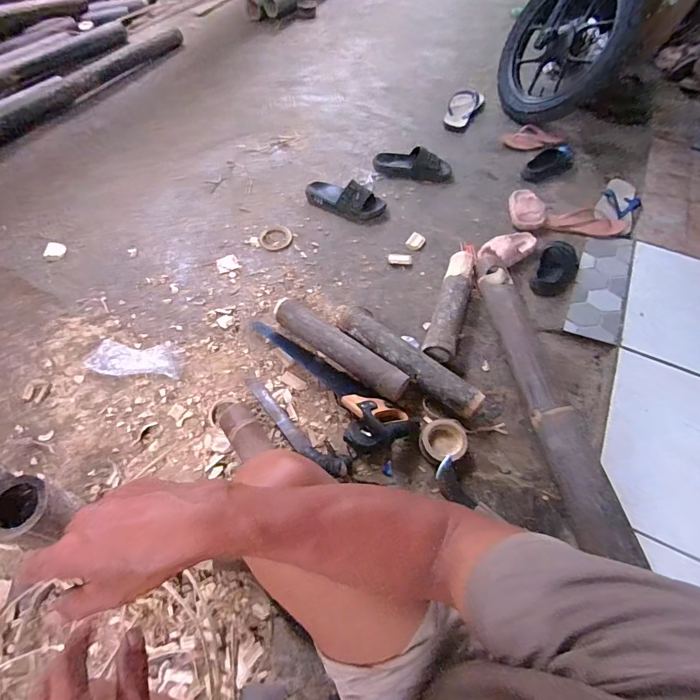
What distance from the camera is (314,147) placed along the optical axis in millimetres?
1296

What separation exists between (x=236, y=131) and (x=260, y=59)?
0.349 meters

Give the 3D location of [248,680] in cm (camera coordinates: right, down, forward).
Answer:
(-16.2, 52.8, 62.6)

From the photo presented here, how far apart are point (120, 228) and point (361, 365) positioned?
2.811 ft

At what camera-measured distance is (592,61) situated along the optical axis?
130.5 centimetres

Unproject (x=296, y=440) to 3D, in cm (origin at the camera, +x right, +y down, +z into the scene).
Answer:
(-11.3, 18.9, 82.0)

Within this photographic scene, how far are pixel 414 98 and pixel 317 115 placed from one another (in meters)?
0.393

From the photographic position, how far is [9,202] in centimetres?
113.4

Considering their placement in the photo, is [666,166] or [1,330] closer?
[1,330]

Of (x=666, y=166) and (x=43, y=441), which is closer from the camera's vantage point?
(x=43, y=441)

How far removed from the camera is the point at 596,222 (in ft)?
3.715

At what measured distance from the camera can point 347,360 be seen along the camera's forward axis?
2.801 feet

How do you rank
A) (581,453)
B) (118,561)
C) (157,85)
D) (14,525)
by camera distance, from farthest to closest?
(157,85), (581,453), (14,525), (118,561)

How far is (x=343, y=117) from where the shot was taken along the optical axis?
132.8 cm

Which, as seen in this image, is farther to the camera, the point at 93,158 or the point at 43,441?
the point at 93,158

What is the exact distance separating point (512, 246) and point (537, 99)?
799mm

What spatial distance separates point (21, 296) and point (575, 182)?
1.469 meters

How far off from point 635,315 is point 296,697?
3.533 feet

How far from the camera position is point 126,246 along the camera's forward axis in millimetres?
1095

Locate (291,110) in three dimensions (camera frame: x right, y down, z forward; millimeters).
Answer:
(-206, -830, 1351)

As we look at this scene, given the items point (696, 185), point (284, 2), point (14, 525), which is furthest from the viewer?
point (284, 2)

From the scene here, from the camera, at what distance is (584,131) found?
1.383 m

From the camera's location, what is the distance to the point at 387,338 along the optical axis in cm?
88.1
